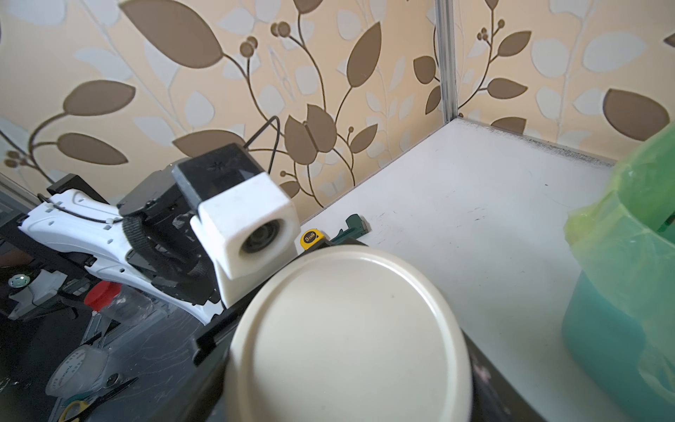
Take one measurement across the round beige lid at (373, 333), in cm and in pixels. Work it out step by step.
True size ~ 7.8 cm
Edge pixels: (235, 333), (461, 333)
Apparent size = 461 - 235 = 226 px
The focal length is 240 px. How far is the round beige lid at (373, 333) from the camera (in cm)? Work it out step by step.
Depth = focal length * true size / apparent size = 240 * 7.8 / 226 = 8.3 cm
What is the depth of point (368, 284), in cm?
9.5
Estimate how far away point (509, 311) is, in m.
0.372
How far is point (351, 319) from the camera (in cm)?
8.8
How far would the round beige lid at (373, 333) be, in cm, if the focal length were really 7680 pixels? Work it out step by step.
Depth = focal length * true size / apparent size = 7680 * 7.8 / 226 = 265.1 cm
